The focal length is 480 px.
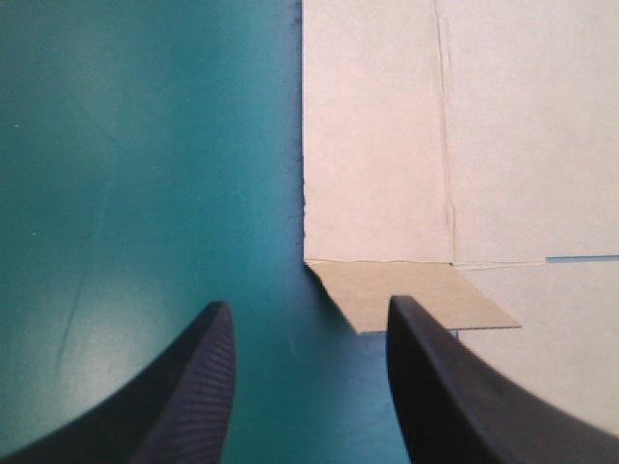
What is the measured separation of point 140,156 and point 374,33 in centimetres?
18.9

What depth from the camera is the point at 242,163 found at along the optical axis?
12.95 inches

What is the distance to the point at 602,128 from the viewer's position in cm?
33.1

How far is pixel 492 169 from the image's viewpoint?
32.5 cm

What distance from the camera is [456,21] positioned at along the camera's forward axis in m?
0.353

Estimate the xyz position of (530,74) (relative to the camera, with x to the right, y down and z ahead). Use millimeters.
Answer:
(159, -94, 342)

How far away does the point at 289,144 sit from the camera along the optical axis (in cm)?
33.2

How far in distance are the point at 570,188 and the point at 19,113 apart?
0.381 meters

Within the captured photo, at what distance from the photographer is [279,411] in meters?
0.293

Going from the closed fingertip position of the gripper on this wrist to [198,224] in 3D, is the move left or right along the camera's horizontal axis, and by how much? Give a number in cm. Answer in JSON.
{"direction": "left", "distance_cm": 7.3}

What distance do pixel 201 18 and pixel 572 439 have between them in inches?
14.07

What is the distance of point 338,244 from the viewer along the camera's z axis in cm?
31.5

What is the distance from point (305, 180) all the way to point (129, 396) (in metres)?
0.254

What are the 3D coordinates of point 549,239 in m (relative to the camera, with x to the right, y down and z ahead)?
(0.159, 0.020, 0.314)

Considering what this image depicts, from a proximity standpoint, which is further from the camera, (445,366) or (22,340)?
(22,340)

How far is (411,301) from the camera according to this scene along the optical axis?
114 mm

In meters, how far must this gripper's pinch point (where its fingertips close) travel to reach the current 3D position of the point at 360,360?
0.192

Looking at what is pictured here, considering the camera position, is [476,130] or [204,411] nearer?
[204,411]

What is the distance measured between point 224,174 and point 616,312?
0.267 metres

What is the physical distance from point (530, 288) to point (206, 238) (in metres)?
0.211

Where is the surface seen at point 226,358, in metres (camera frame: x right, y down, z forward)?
(-0.018, 0.034, 0.107)

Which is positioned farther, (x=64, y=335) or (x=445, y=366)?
(x=64, y=335)

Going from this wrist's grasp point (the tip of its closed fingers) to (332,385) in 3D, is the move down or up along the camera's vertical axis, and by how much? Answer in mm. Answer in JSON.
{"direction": "down", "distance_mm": 78}

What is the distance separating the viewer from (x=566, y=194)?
0.321 m

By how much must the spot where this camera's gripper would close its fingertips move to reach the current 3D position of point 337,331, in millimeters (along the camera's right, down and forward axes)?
(18, 46, 183)
